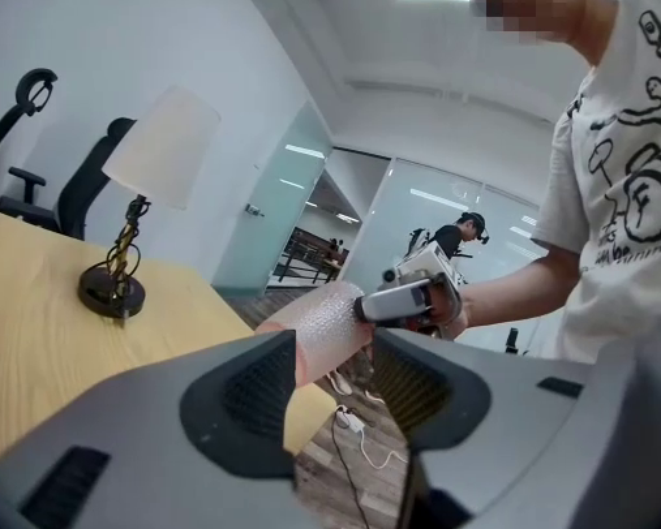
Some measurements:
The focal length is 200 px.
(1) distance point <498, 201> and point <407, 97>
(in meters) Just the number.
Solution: 1.93
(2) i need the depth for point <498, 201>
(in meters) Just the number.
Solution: 1.71
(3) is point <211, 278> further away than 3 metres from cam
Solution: nope
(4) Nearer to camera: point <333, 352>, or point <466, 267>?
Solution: point <333, 352>
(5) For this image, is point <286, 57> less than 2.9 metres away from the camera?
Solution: yep
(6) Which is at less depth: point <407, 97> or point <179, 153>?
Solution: point <179, 153>
